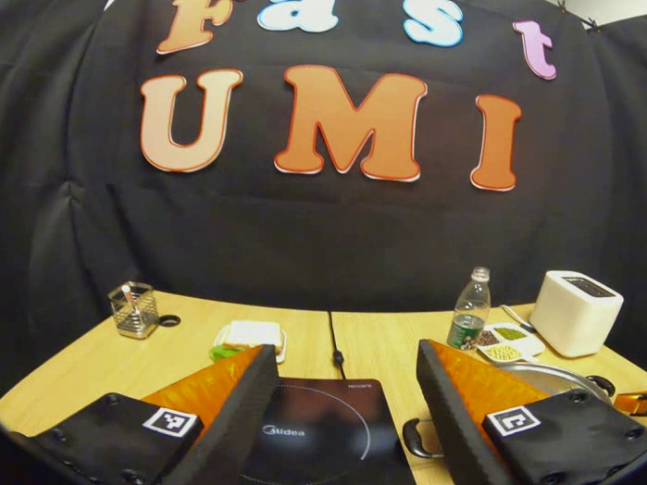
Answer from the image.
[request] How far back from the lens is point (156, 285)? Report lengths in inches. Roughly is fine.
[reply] 33
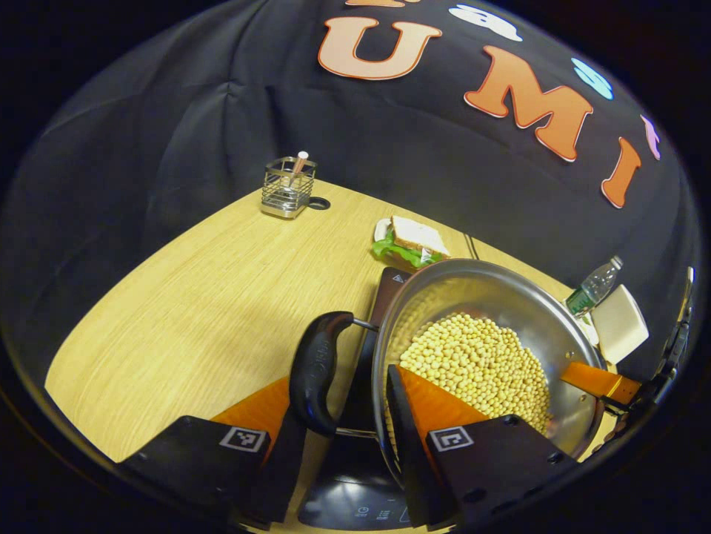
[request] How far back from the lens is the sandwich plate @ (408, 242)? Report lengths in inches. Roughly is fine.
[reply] 17
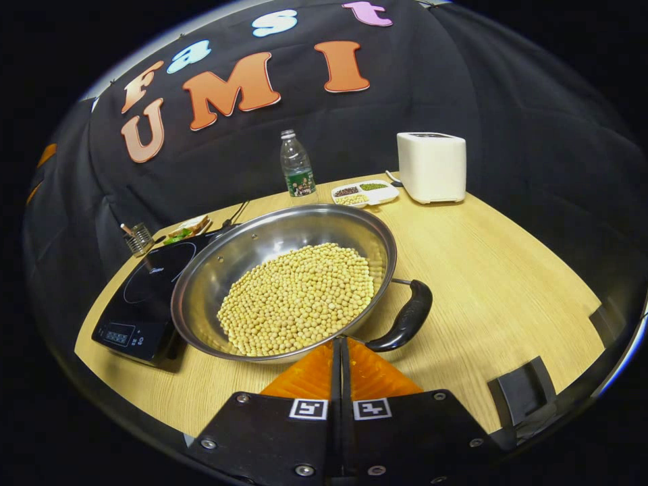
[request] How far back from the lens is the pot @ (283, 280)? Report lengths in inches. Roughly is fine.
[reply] 11
